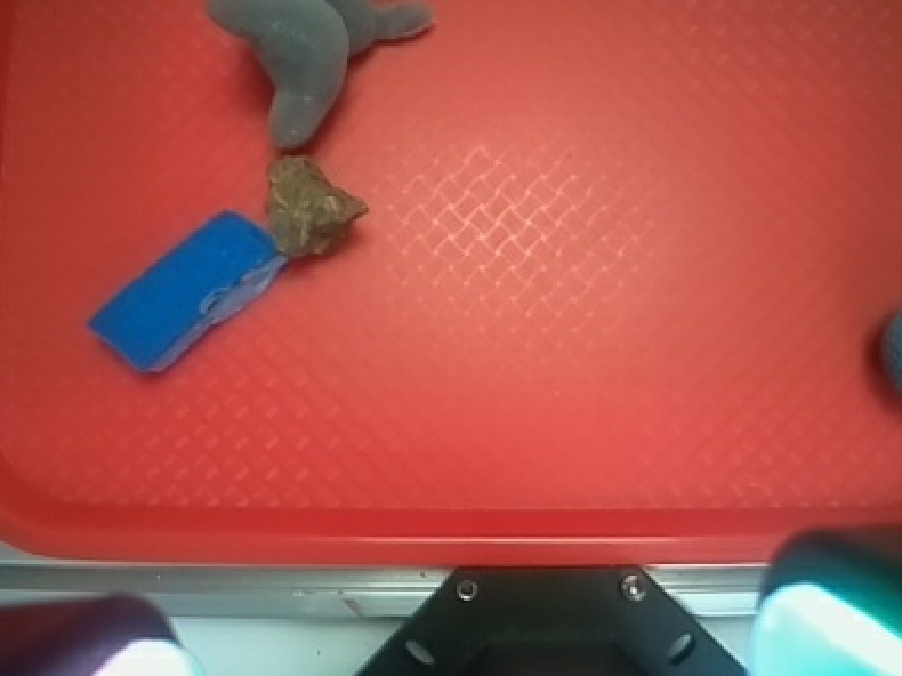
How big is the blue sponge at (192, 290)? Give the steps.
True size ≈ 6.7 cm
Opposite edges: (118, 348), (265, 233)
Size in the image = √((265 - 118)² + (348 - 233)²) = 187 px
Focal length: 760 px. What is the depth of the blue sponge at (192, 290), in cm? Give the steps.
Distance from the camera = focal length · true size / size in the image = 760 · 6.7 / 187 = 27.2 cm
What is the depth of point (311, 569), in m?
0.269
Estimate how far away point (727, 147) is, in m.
0.285
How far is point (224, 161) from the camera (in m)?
0.279
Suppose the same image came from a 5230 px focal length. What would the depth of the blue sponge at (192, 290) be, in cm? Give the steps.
Distance from the camera = focal length · true size / size in the image = 5230 · 6.7 / 187 = 187.4 cm
